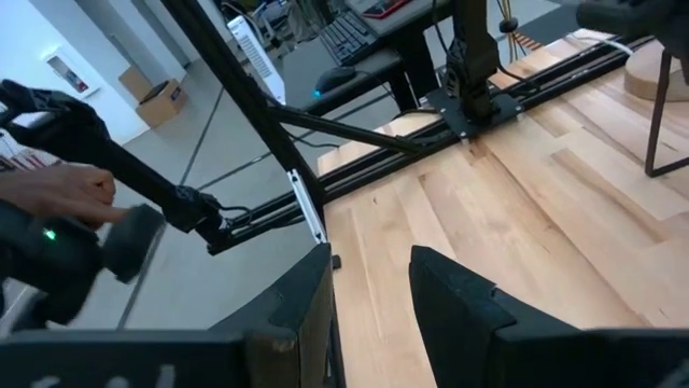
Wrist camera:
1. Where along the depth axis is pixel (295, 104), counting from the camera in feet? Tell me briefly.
Close to 3.4 feet.
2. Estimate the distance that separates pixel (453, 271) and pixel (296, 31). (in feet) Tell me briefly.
My estimate is 14.9 feet.
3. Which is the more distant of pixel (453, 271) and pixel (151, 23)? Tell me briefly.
The more distant is pixel (151, 23).
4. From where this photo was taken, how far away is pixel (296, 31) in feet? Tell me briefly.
Depth: 13.6 feet.
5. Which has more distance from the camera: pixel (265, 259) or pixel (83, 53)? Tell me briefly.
Pixel (83, 53) is deeper.
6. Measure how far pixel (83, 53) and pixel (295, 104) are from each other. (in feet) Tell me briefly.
17.0 feet
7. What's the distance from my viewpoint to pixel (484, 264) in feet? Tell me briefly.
Estimated at 1.6 feet.
